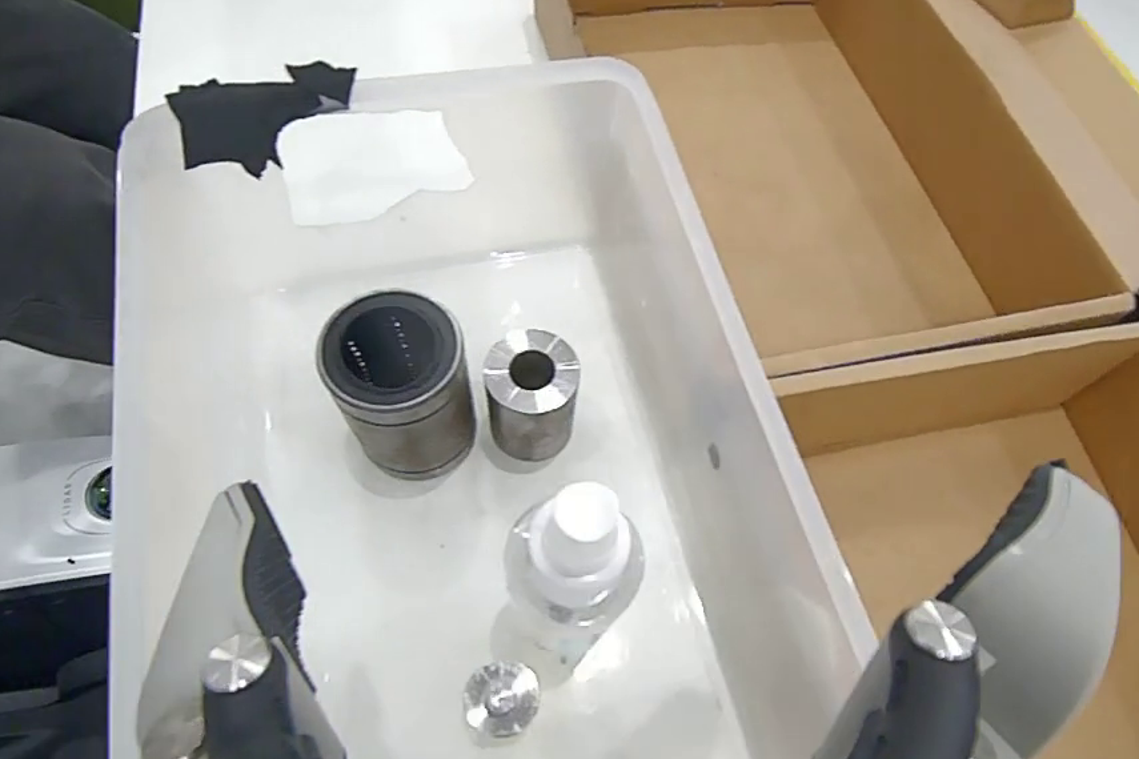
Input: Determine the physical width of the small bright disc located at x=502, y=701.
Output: 0.025 metres
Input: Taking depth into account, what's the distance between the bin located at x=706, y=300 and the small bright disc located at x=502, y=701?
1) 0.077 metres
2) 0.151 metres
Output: 2)
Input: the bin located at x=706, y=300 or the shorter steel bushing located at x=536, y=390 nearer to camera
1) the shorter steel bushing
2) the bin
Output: 2)
